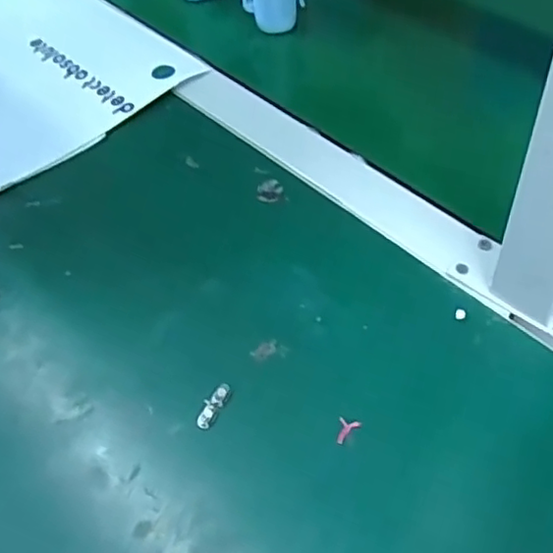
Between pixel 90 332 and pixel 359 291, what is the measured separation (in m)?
0.16

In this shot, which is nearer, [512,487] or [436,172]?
[512,487]

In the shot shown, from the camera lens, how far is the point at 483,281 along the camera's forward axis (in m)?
0.39

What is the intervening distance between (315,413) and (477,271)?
0.441ft

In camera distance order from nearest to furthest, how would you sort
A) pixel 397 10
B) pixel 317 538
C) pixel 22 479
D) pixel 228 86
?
pixel 317 538
pixel 22 479
pixel 228 86
pixel 397 10

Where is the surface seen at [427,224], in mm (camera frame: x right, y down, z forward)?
(100, -34, 422)

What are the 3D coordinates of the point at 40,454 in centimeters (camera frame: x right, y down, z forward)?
(-12.2, 9.2, 35.6)

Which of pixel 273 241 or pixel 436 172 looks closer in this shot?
pixel 273 241

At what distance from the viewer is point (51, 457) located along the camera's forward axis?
0.36 meters

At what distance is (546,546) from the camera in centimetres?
31.0

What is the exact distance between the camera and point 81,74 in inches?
21.56

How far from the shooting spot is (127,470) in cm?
34.3

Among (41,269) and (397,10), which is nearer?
(41,269)

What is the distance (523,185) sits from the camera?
0.31m

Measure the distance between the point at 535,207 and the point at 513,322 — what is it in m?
0.09

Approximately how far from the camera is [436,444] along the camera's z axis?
0.34 meters

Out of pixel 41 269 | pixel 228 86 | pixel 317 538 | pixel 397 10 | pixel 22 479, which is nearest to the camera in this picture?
pixel 317 538

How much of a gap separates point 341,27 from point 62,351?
413 millimetres

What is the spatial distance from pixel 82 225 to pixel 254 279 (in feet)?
0.42

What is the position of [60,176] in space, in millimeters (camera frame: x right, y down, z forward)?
(-157, -74, 482)

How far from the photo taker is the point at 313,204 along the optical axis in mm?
440

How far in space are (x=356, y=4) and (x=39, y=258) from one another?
0.40 m

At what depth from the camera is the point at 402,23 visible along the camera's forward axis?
0.62 metres
